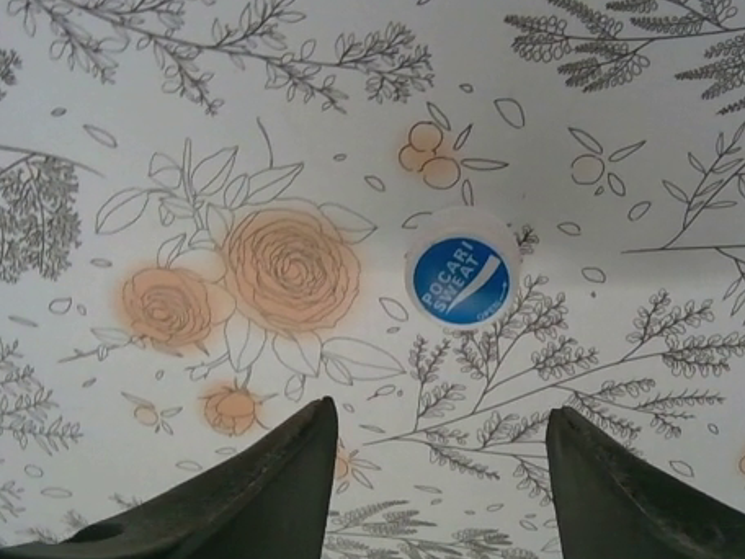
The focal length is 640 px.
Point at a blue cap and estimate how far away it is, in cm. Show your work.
Pixel: (461, 285)
Edges: (409, 280), (513, 280)
Size in the image = 513 - 409 = 104 px
Real size: about 2.6 cm
Depth = focal length * real size / size in the image = 640 * 2.6 / 104 = 16.0 cm
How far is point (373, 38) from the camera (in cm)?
15.0
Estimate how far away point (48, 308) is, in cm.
19.3
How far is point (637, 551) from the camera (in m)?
0.08
